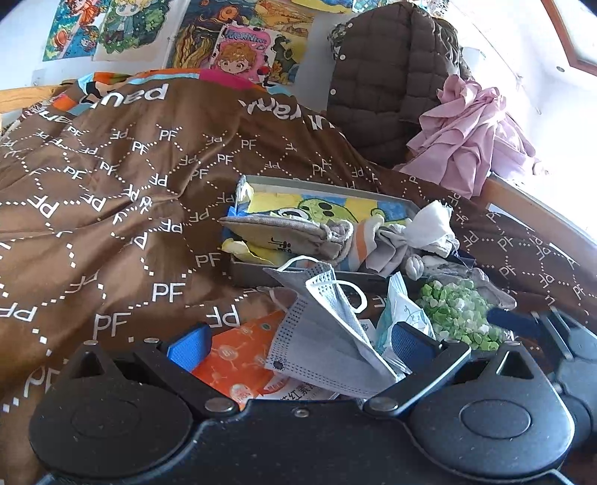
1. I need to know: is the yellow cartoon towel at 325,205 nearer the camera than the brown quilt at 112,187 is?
No
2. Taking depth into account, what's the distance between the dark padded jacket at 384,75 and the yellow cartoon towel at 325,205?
0.58 meters
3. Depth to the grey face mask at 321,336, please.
0.17 meters
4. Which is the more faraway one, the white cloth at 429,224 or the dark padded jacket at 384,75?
The dark padded jacket
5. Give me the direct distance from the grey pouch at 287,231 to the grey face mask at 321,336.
0.17 meters
